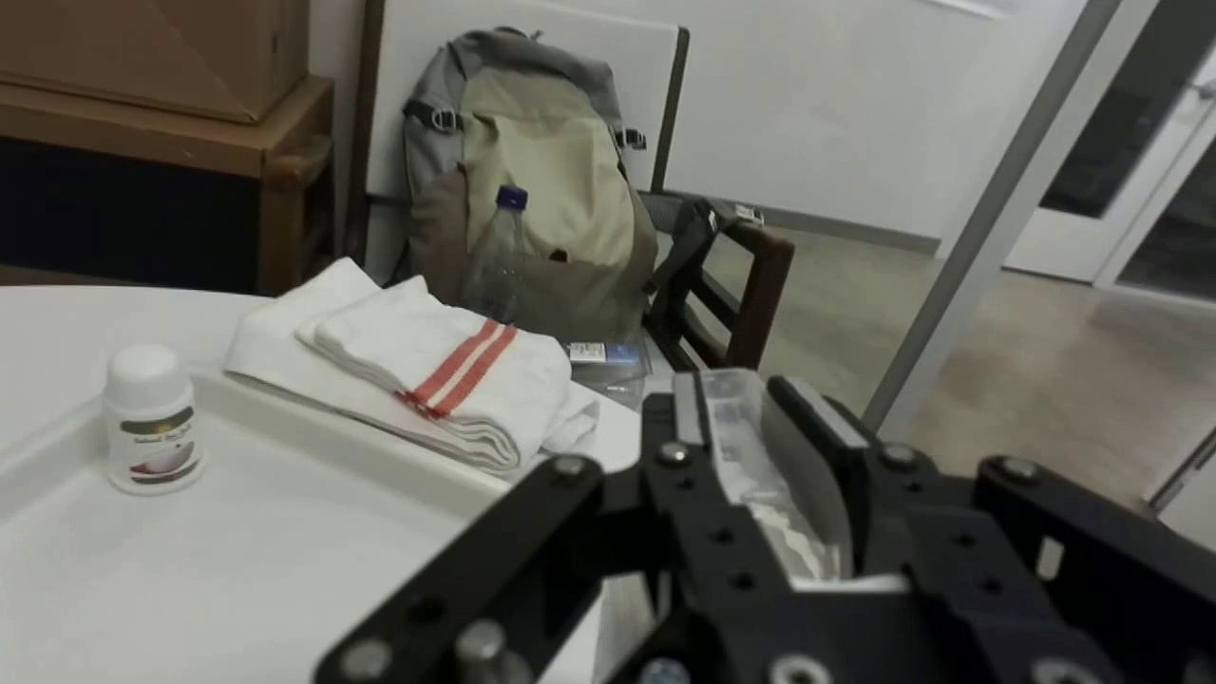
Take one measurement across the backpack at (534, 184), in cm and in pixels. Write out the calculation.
Actual size ≈ 27.5 cm
Endpoints: (406, 180), (630, 187)
Size in the image = √((630 − 406)² + (187 − 180)²) = 224 px
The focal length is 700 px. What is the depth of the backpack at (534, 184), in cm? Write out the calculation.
Distance = focal length × actual size / size in the image = 700 × 27.5 / 224 = 85.9 cm
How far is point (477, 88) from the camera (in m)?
0.886
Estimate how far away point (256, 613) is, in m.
0.321
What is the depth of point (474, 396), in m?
0.415
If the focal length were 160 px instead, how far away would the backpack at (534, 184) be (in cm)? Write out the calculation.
Distance = focal length × actual size / size in the image = 160 × 27.5 / 224 = 19.6 cm
